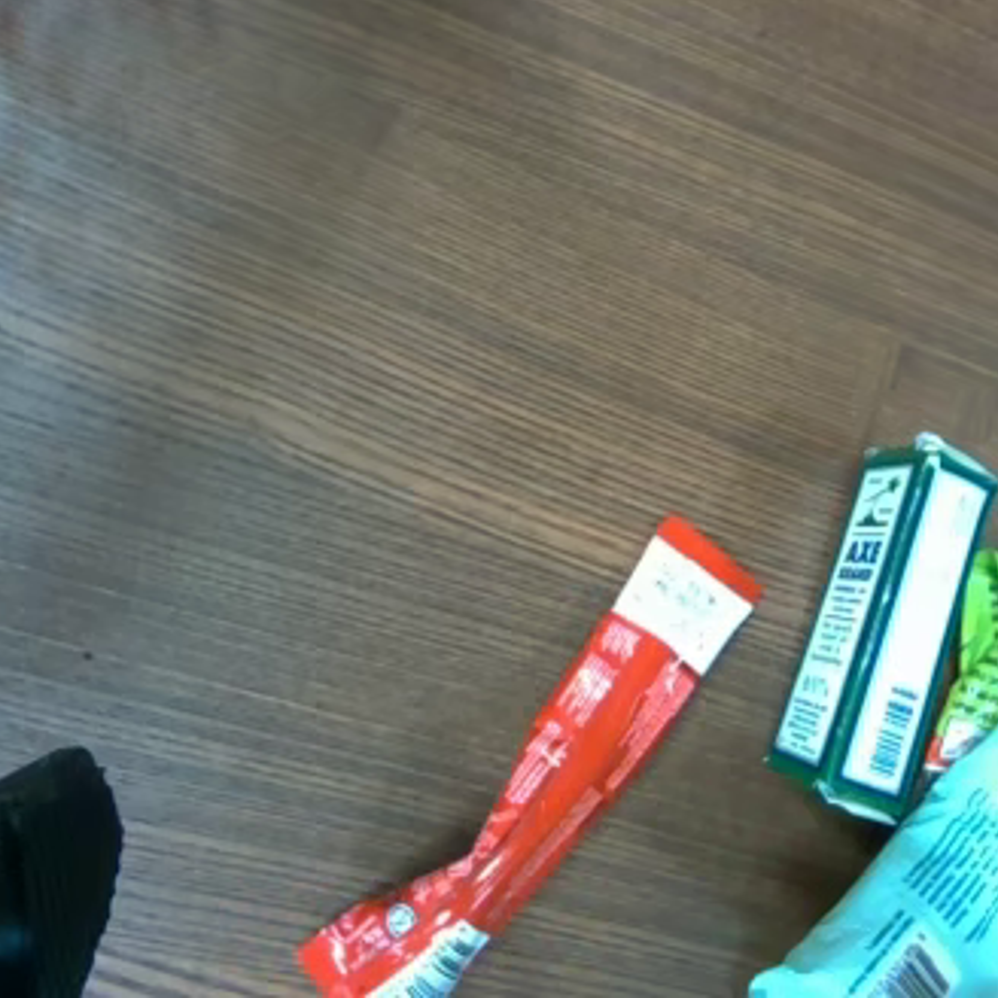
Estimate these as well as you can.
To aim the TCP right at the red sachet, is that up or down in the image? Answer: Down
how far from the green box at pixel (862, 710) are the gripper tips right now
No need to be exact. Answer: 170 mm
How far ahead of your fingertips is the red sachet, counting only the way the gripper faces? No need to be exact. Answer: 90 mm
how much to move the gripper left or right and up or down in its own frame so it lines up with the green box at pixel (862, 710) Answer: Right by 64 mm / down by 96 mm
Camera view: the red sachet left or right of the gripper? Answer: Left
